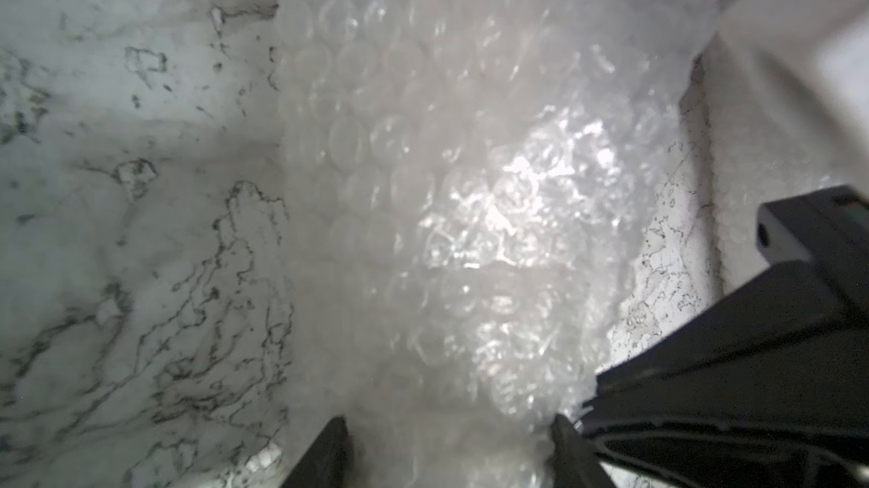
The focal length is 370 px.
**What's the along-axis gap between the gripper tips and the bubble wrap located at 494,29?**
About 1.1 centimetres.

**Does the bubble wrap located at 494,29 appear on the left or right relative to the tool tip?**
Right.

